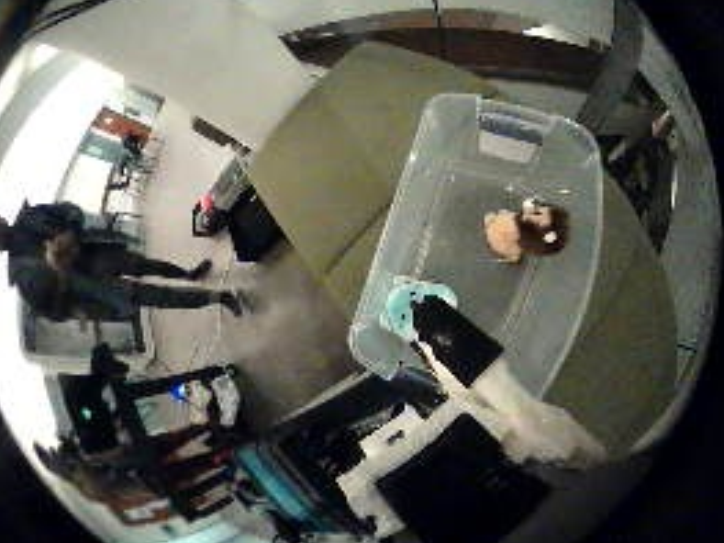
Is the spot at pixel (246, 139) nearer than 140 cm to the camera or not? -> yes
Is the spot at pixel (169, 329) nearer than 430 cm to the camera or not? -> yes
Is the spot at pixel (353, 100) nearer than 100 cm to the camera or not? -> yes
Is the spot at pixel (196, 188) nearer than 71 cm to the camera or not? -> no
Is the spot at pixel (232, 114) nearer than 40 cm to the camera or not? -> no
